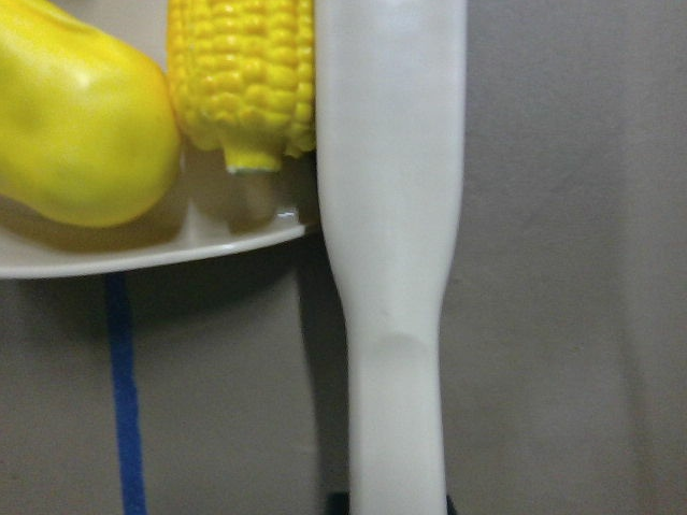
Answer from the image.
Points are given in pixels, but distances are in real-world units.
Measure how far the point at (99, 475) and the point at (71, 326) are from each other. Use a full sentence. -> The point at (71, 326) lies at a distance from the point at (99, 475) of about 6.1 centimeters.
Need depth of the point at (337, 47) from the camera. Use a full sentence. -> The point at (337, 47) has a depth from the camera of 12.8 centimeters.
distance camera the point at (587, 220)
Use a full sentence. -> The camera is separated from the point at (587, 220) by 17.8 centimeters.
In this photo, does the point at (99, 475) lie less than 9 centimeters from the point the shot was taken from? -> No
Seen from the camera, which is farther off, the point at (215, 59) or the point at (71, 326)? Use a full sentence. -> In this photo, of the point at (215, 59) and the point at (71, 326), the more distant one is the point at (71, 326).
Which sits further from the lens, the point at (603, 153) or the point at (177, 109)? Use a full sentence. -> Between the point at (177, 109) and the point at (603, 153), the more distant from the lens is the point at (603, 153).
